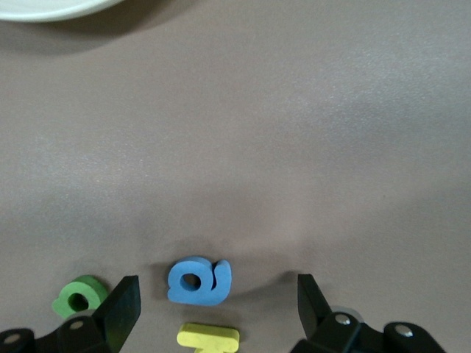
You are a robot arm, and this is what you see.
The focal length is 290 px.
**Question:** The green letter @ 79,296: nearer than 0.05 metres to the end effector's fingertips? (yes/no)
**Answer:** No

**Question:** Before grasping the blue letter @ 199,280, should you move the gripper right? (yes/no)
**Answer:** No

**Question:** If I'm looking through this camera, how far away is the yellow letter @ 208,337, in m?
**Answer:** 0.150 metres

**Question:** Homework: in the wrist camera image, how far above or below the gripper axis is the blue letter @ 199,280, in m?
**Answer:** Up 0.004 metres

